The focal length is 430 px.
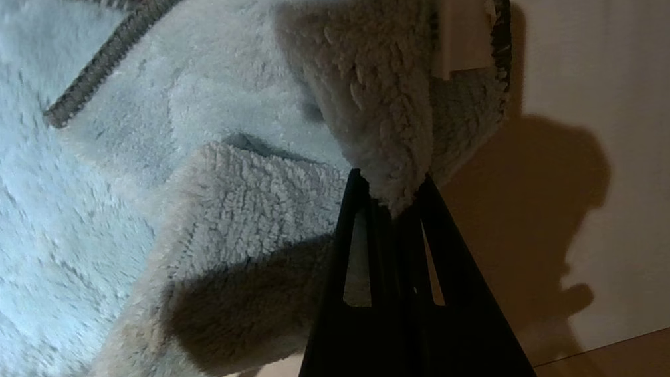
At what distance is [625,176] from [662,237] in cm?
3.7

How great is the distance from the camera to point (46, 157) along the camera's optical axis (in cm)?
16.2

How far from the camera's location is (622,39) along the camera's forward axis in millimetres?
167

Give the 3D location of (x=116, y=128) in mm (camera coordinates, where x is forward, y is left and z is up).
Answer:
(158, 78, 21)

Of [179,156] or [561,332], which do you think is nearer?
[179,156]

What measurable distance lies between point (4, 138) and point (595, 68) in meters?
0.225

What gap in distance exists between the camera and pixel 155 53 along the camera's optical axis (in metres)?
0.151

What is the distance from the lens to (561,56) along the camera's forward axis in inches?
6.53

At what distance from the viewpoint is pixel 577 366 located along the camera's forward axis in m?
0.198

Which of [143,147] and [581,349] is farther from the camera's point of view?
[581,349]

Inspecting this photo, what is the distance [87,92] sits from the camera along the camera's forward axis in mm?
153

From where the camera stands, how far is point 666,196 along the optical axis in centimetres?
18.7

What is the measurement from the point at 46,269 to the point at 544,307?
0.213 m

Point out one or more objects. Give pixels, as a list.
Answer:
- cloth (197,151)

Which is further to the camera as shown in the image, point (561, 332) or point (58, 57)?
point (561, 332)

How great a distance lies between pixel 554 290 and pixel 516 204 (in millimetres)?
49

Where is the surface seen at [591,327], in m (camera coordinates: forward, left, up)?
(0.202, -0.125, -0.068)

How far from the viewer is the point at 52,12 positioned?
0.493ft
